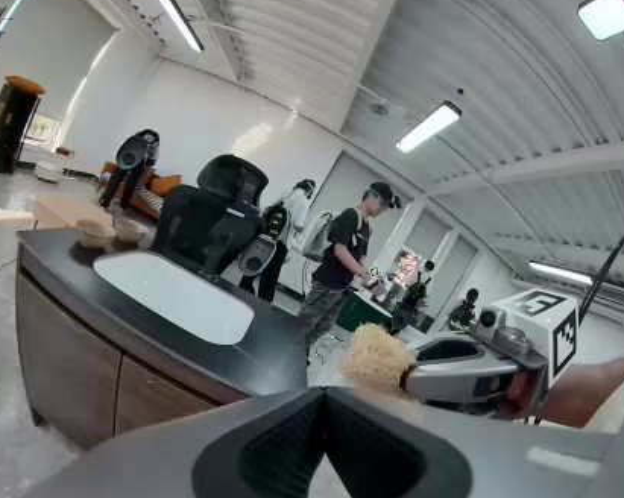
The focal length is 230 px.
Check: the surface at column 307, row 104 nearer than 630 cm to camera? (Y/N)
Y
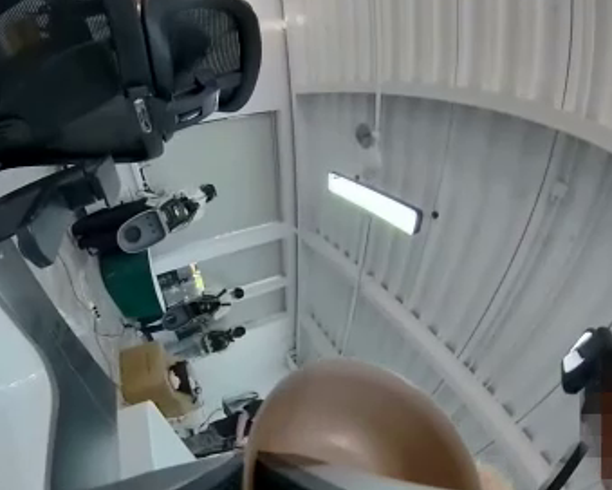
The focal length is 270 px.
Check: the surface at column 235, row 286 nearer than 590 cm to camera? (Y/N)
Y
